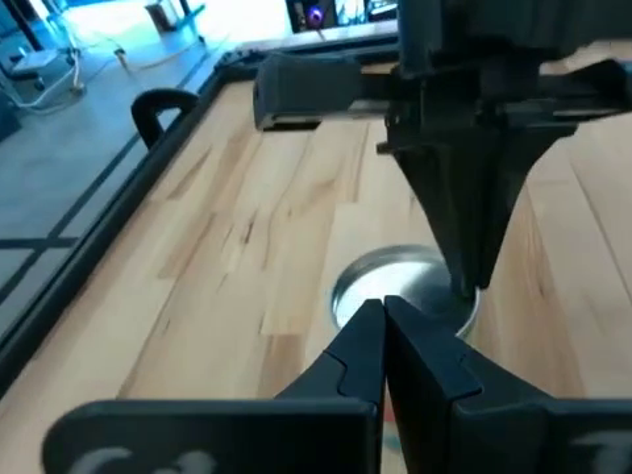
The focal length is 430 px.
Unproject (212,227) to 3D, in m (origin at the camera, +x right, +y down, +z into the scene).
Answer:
(-0.102, -0.010, 0.430)

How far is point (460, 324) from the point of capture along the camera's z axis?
0.181 metres

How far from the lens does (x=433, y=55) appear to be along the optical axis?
157 millimetres

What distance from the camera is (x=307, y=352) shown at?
0.301 metres

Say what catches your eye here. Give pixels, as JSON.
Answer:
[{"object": "lid", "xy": [403, 282]}]

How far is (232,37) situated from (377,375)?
3827mm

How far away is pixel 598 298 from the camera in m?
0.279

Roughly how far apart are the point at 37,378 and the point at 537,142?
37.8 cm

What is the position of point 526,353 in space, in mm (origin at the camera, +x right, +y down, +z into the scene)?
(134, 75, 263)

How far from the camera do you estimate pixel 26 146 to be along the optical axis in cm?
282.1

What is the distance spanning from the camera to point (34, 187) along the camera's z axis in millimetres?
2394

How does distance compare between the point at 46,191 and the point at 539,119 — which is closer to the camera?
the point at 539,119

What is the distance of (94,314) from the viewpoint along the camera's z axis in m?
0.376

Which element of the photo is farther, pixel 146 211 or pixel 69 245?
pixel 69 245

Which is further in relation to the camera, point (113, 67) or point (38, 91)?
point (113, 67)

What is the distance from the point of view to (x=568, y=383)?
0.244m

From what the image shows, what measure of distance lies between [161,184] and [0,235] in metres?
2.081

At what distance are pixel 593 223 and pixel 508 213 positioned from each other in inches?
8.01
